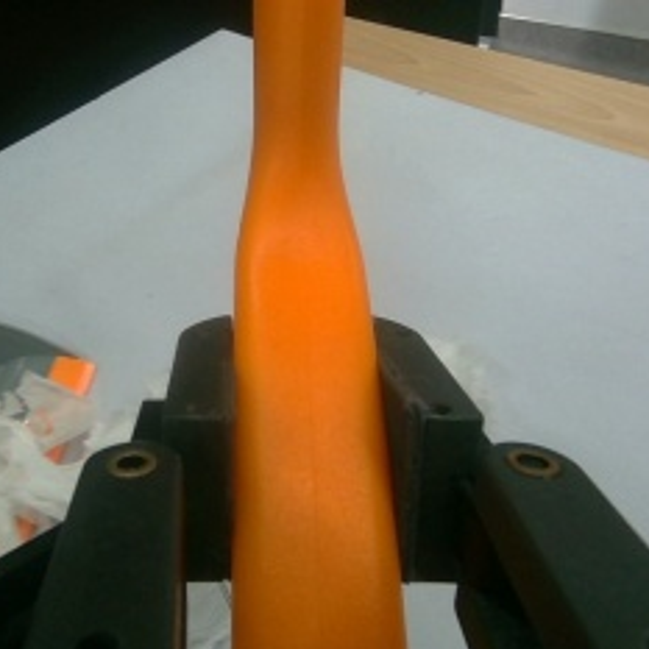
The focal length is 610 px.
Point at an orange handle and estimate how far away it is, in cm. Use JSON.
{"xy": [318, 591], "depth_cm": 7.2}
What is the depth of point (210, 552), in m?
0.078
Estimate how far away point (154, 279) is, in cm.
29.7
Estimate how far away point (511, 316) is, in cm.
24.5
